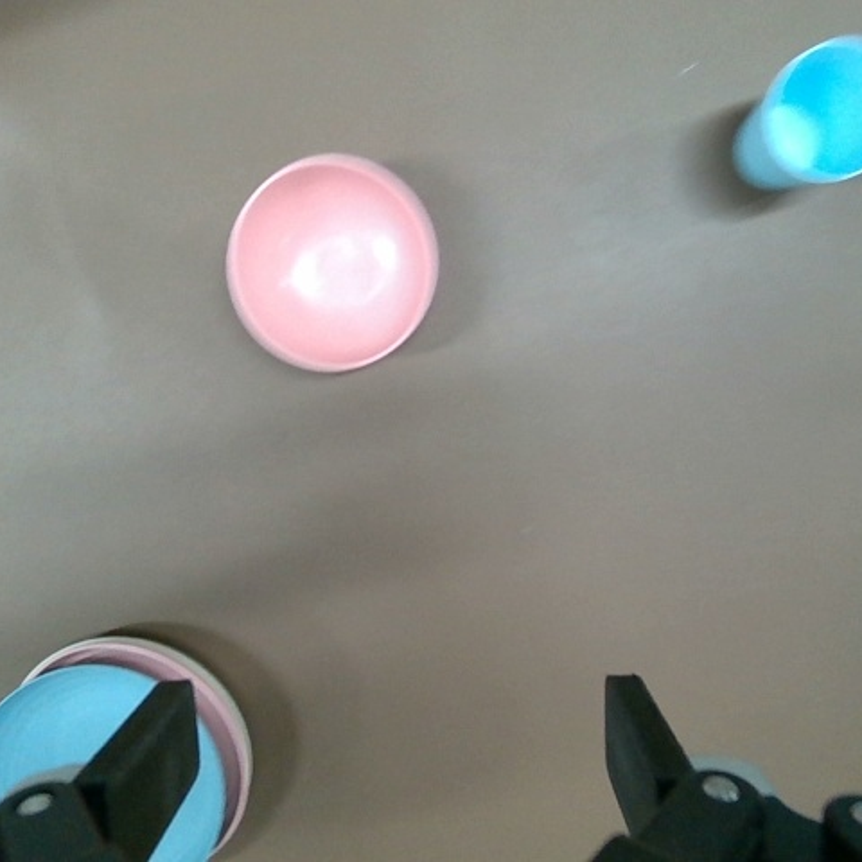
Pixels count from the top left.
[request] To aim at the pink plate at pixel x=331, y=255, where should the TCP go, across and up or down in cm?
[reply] left: 7.0 cm; up: 14.7 cm
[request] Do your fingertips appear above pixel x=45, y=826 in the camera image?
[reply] yes
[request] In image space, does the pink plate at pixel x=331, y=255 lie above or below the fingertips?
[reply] above
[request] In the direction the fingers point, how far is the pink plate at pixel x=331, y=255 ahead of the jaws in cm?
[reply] 35.1 cm
